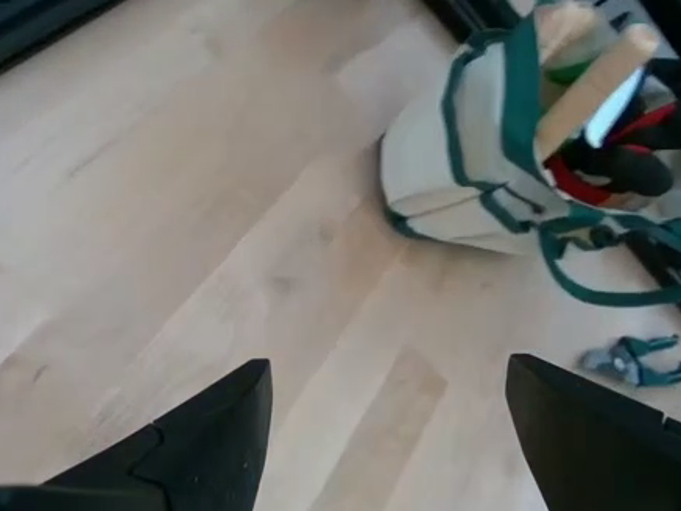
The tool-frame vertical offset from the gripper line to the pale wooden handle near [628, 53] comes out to 77 millimeters up.
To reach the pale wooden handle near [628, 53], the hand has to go right.
